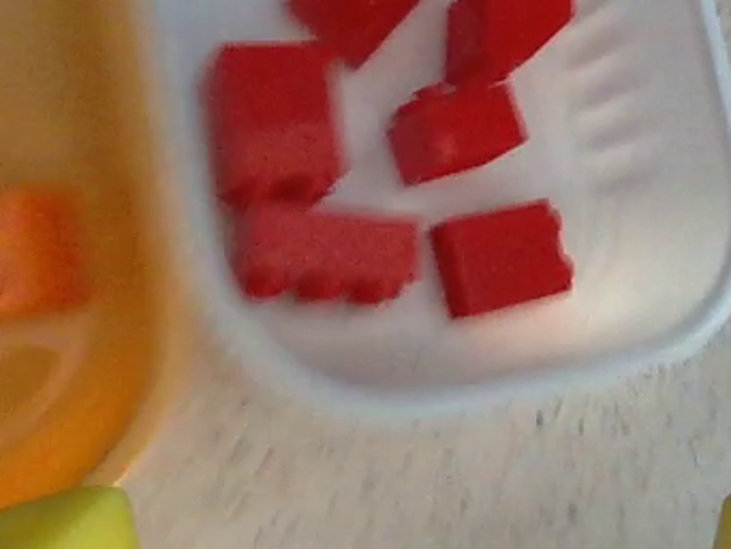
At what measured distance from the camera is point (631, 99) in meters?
0.269

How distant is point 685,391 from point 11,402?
22.1cm

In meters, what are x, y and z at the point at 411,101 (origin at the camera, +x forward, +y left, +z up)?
(0.256, -0.014, 0.054)

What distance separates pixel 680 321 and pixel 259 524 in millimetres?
131

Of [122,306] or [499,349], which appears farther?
[499,349]

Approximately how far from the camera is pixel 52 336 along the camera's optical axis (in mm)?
227

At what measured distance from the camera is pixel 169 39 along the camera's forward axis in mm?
185

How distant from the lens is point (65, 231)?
220 mm

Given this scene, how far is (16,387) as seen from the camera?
224 mm

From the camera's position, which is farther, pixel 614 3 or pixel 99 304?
pixel 614 3

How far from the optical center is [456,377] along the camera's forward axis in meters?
0.268

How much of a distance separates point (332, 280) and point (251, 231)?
0.084 feet

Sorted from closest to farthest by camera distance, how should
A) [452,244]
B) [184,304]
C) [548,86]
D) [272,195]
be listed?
1. [184,304]
2. [272,195]
3. [452,244]
4. [548,86]

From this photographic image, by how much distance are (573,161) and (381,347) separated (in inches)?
3.83

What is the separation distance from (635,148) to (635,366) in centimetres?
8.9

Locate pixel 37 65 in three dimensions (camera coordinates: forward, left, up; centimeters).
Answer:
(23.4, 9.1, 5.9)

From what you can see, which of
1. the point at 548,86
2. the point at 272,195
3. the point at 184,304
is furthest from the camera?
the point at 548,86

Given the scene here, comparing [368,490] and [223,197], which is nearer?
[223,197]

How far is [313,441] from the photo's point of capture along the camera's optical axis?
0.251 metres

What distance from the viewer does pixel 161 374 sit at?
17.5 centimetres

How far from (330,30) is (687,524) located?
0.680 ft

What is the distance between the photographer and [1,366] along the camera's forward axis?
223mm

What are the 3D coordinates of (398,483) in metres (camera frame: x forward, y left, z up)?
(0.258, -0.010, -0.064)
